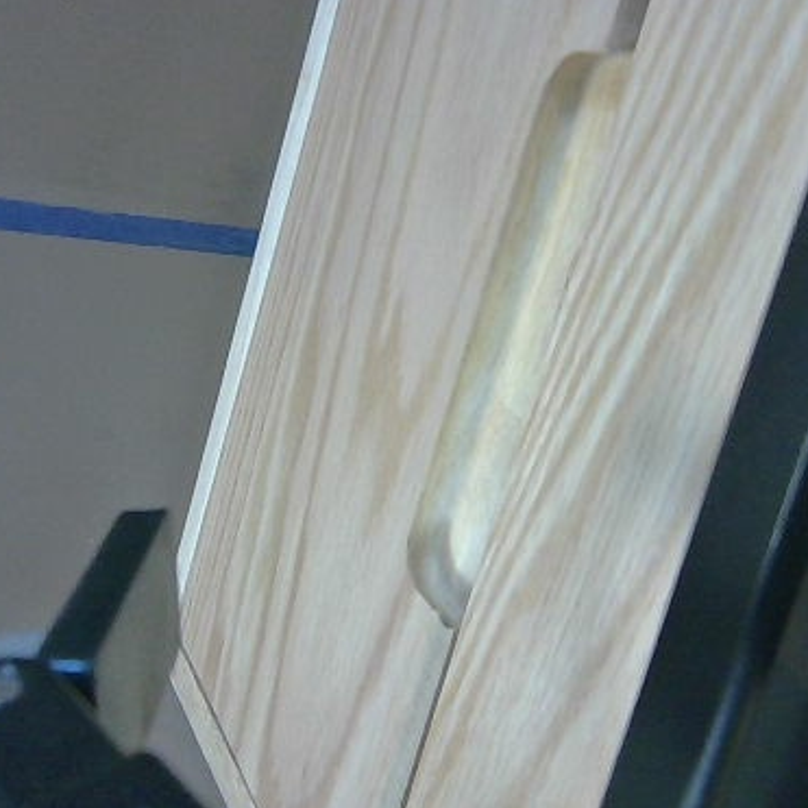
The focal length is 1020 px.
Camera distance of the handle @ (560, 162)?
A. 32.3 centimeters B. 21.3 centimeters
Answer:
B
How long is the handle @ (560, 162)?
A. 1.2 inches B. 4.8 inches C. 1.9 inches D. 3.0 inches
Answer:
B
